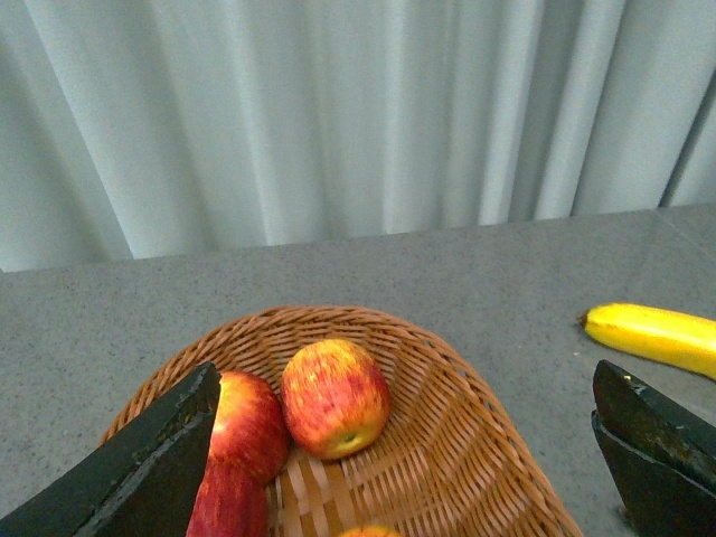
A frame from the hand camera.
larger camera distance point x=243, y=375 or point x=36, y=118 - Point x=36, y=118.
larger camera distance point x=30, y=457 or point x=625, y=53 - Point x=625, y=53.
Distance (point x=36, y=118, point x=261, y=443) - 42.8cm.
